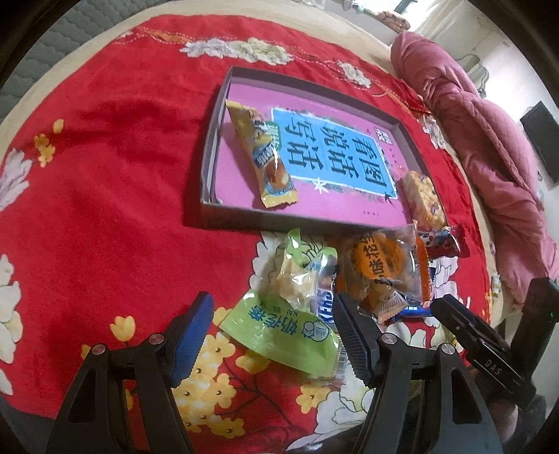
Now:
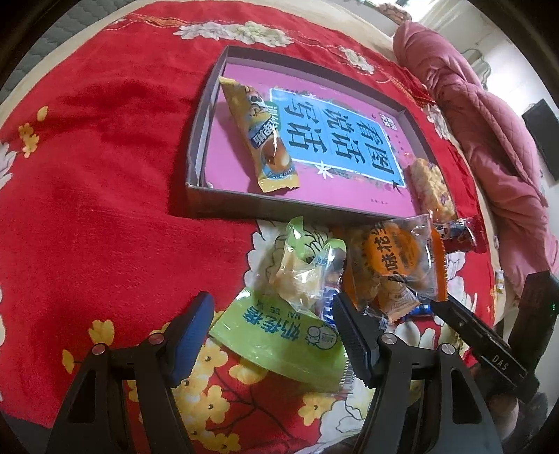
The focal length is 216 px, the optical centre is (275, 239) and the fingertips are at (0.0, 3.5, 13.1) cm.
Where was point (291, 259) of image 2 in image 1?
[290, 264]
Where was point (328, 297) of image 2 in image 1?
[322, 298]
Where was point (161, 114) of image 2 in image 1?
[173, 133]
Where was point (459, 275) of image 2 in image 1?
[452, 280]
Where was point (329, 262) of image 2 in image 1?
[322, 267]
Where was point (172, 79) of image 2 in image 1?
[181, 99]
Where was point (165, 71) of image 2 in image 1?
[174, 90]
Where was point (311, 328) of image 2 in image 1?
[307, 323]
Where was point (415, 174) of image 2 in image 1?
[406, 186]
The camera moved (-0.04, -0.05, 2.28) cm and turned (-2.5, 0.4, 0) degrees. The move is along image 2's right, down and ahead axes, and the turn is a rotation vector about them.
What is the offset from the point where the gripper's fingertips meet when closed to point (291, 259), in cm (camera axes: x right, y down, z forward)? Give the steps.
Match in image 1: (290, 264)
Lens distortion: small
With the camera's turn undone = (290, 264) rotated by (2.5, -0.4, 0) degrees = (288, 254)
Disparity in y = 254 − 259 = -5 px, too small to triangulate
Estimated depth ≈ 12.6 cm
Right of the camera = (x − centre x) × depth / focal length = (291 − 275) × 12.6 / 216 = 0.9 cm
Down from the camera = (y − centre y) × depth / focal length = (259 − 239) × 12.6 / 216 = 1.2 cm
From the fingertips = (right, down, depth) − fingertips = (0.9, 1.2, 12.6) − (0.0, 3.5, 13.1) = (0.9, -2.3, -0.5) cm
If I closed now, would that point be between the fingertips? no
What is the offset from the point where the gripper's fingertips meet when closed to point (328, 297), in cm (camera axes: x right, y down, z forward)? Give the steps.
Match in image 1: (322, 298)
Lens distortion: small
With the camera's turn undone = (322, 298) rotated by (2.5, -0.4, 0) degrees = (320, 288)
Disparity in y = 288 − 297 = -9 px, too small to triangulate
Estimated depth ≈ 12.4 cm
Right of the camera ≈ 3.2 cm
Down from the camera ≈ 3.5 cm
From the fingertips = (right, down, depth) − fingertips = (3.2, 3.5, 12.4) − (0.0, 3.5, 13.1) = (3.2, 0.0, -0.7) cm
If I closed now, would that point be between the fingertips? maybe
